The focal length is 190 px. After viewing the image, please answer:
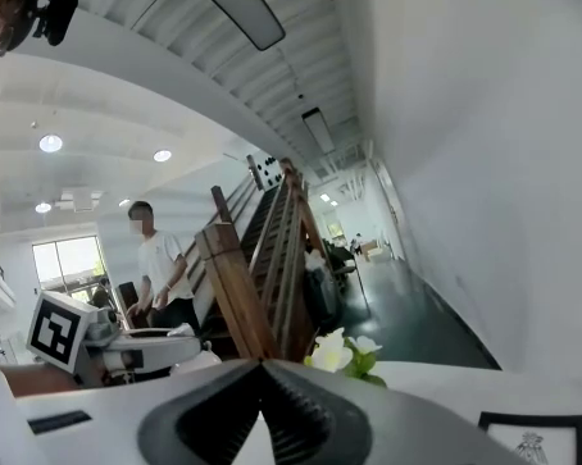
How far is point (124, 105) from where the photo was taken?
10.723 feet

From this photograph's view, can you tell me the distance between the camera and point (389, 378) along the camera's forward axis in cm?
29.7

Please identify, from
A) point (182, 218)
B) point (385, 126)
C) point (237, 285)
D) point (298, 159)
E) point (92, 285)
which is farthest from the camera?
point (92, 285)

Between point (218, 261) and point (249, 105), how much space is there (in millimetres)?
1819

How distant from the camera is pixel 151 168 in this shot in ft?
18.724

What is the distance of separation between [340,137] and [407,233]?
1.892m

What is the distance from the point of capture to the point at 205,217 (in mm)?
3016

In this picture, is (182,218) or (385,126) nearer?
(385,126)

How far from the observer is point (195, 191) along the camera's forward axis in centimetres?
300.6

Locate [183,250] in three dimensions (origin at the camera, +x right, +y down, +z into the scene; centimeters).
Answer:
(-144.6, 21.4, 235.5)

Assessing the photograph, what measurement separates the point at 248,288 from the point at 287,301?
2.408 feet

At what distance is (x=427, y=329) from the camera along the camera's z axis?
4.569ft

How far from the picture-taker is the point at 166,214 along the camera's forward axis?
2.300 meters

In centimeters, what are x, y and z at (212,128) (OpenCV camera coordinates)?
(-227.1, -320.6, 527.5)

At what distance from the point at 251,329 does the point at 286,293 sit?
0.739 meters

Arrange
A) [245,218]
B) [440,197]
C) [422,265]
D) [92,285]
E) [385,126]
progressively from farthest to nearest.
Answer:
[92,285], [245,218], [422,265], [385,126], [440,197]

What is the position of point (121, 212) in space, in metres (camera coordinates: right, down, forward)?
(-1.887, -0.302, 1.700)

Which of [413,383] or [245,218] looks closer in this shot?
[413,383]

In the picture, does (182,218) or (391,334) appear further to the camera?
(182,218)

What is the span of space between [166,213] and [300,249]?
186.9cm

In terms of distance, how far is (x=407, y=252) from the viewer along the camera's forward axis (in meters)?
3.147

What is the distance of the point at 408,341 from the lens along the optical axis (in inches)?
53.70

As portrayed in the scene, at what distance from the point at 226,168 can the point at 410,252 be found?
13.185 ft
